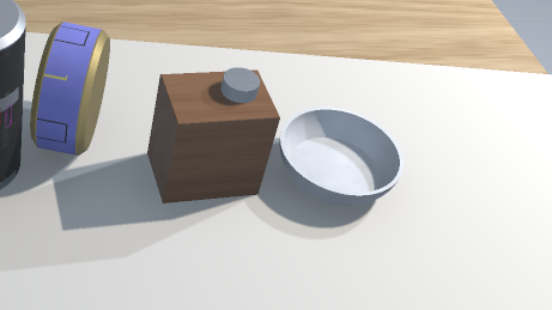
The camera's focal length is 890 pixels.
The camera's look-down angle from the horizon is 42 deg.
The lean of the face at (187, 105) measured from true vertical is 90 deg.
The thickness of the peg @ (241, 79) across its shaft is 0.024 m.
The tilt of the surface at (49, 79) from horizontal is 45 deg.
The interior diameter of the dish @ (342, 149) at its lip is 0.083 m.
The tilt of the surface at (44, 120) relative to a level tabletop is 81 deg.
